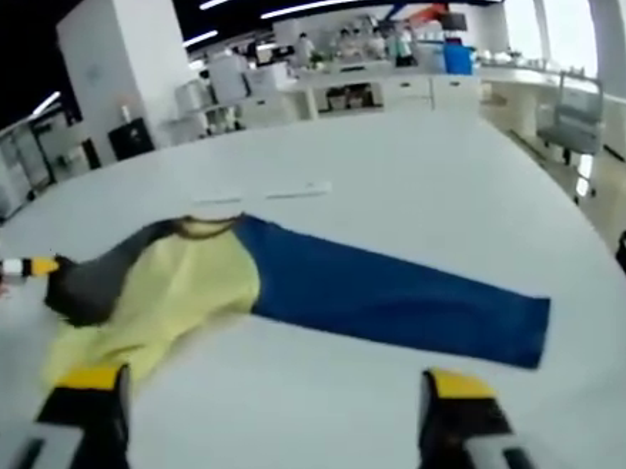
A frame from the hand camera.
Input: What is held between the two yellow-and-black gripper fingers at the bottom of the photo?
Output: Nothing
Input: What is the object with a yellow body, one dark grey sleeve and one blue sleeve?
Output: A long-sleeved shirt
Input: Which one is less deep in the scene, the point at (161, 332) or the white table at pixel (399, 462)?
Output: The white table at pixel (399, 462).
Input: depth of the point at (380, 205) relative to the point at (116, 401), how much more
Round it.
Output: 16 inches.
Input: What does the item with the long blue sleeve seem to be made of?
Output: It seems to be made of soft fabric.
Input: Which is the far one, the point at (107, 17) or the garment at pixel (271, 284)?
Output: The point at (107, 17).
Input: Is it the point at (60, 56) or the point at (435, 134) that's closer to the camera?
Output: The point at (435, 134).
